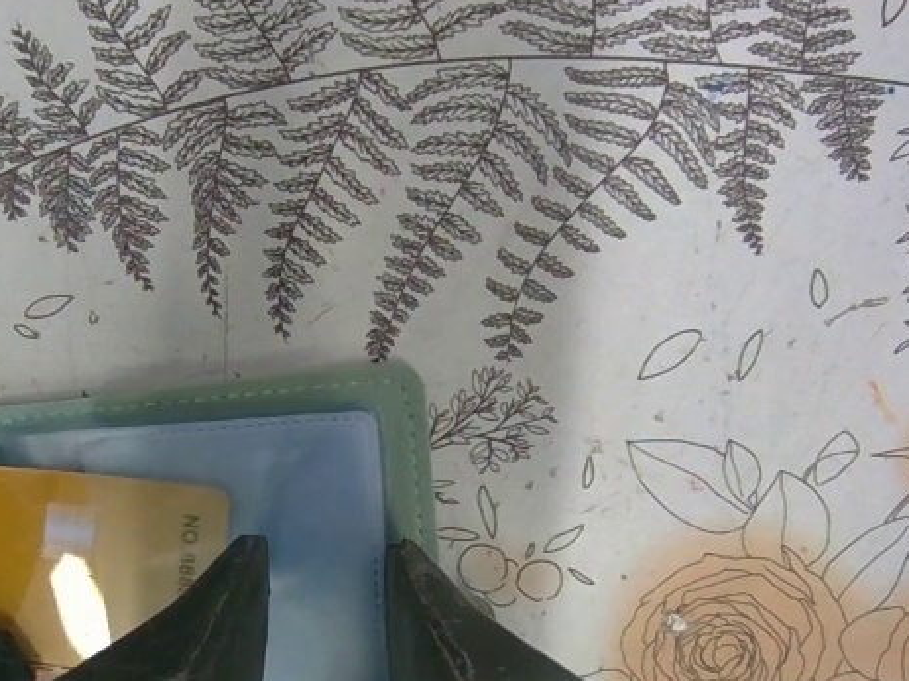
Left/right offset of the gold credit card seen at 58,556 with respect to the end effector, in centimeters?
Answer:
To be in line with the gold credit card seen at 58,556, the fingertips should slide 4.7 centimeters to the left.
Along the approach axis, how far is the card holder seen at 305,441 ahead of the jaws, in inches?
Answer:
The forward distance from the fingertips along the approach axis to the card holder seen at 305,441 is 0.7 inches.
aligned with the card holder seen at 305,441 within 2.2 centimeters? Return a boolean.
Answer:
true
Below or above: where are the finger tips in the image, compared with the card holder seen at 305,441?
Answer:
The finger tips appear below the card holder seen at 305,441 in the image.
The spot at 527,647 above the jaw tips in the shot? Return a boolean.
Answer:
False.
